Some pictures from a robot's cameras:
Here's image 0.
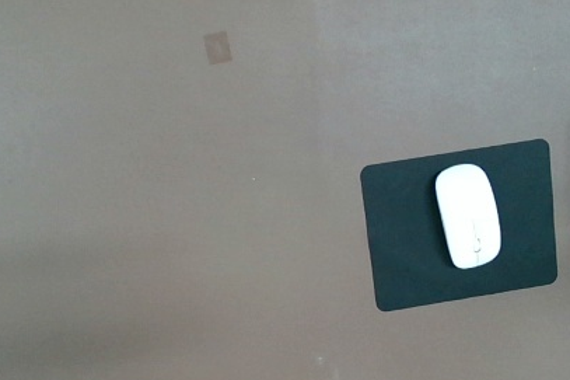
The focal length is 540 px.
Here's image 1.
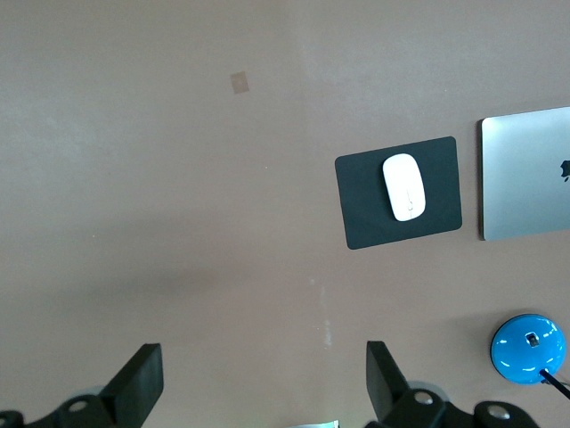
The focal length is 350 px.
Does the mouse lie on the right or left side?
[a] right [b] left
[a]
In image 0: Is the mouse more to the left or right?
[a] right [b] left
[a]
